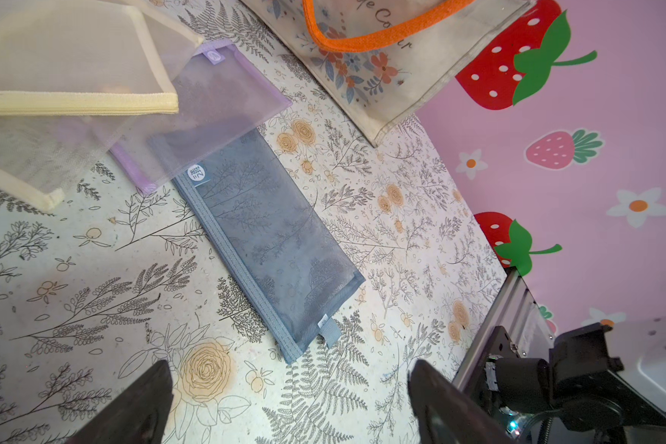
- If the robot kept only the left half of the image, would the purple pouch @ <229, 97> still be visible?
= yes
- Hooking the purple pouch @ <229, 97> and towing it rightward across the picture would take it which way, toward the centre or away from the centre?
= toward the centre
